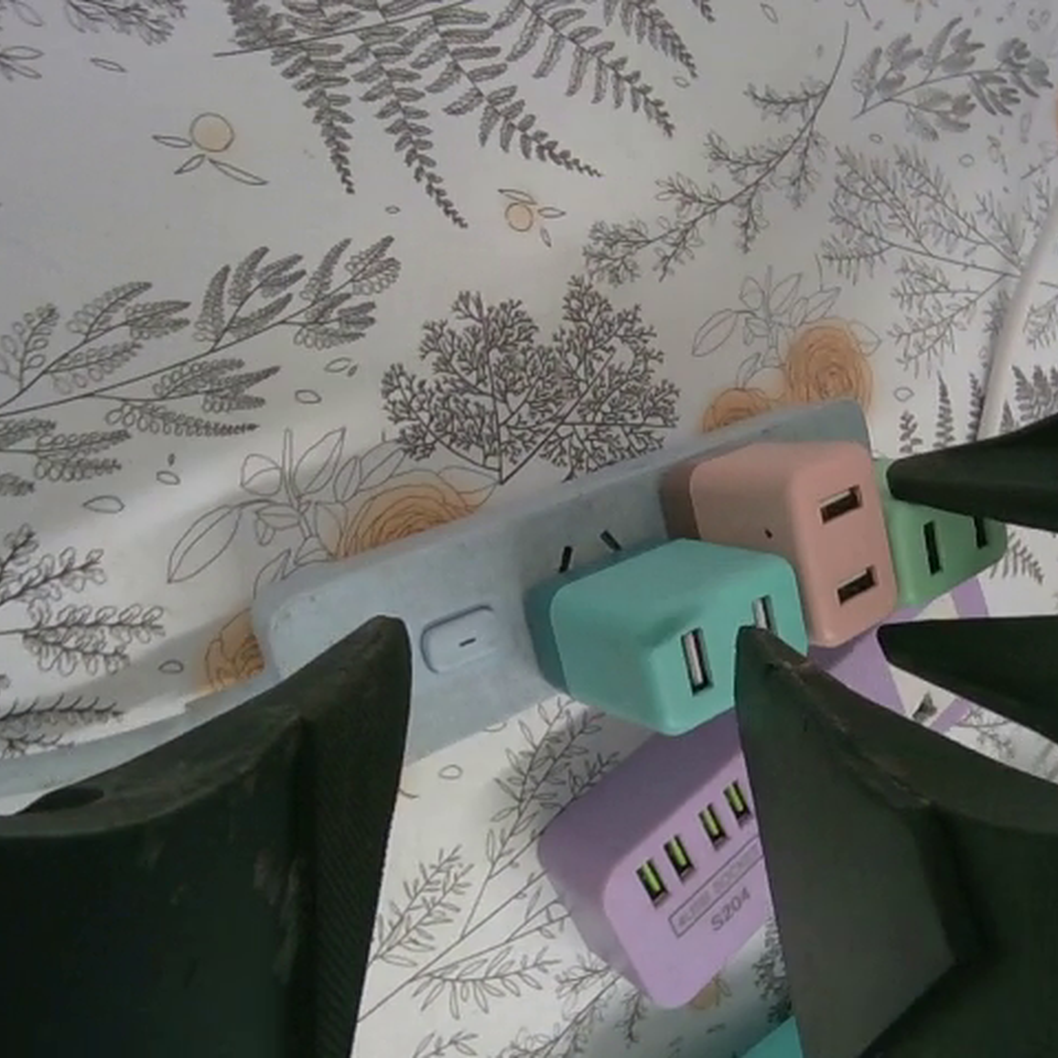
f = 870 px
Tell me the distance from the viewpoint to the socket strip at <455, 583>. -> From where the picture was taken, the socket strip at <455, 583> is about 0.19 metres away.
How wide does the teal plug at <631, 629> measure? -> Side to side, the width of the teal plug at <631, 629> is about 0.06 metres.
